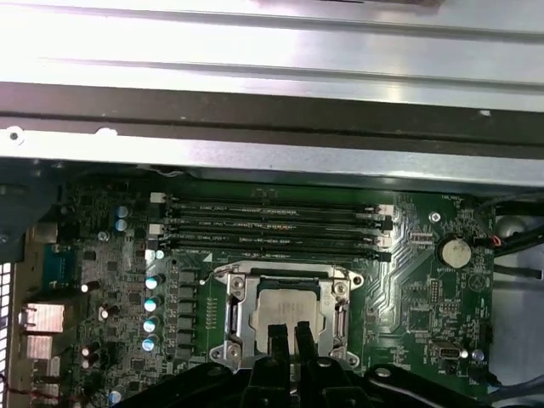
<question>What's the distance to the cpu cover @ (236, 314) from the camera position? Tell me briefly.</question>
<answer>Its depth is about 8.9 inches.</answer>
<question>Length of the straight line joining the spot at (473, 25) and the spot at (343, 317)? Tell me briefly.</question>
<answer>approx 9.5 inches</answer>
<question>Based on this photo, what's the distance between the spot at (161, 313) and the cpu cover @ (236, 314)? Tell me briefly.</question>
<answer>My estimate is 2.0 inches.</answer>
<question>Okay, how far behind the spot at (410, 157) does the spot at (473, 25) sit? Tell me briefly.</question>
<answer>6.9 inches.</answer>
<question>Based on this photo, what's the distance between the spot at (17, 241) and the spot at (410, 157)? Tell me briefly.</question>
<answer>approx 8.5 inches</answer>
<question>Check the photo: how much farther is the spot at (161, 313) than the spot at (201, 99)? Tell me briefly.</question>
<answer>Around 5.8 inches, I think.</answer>
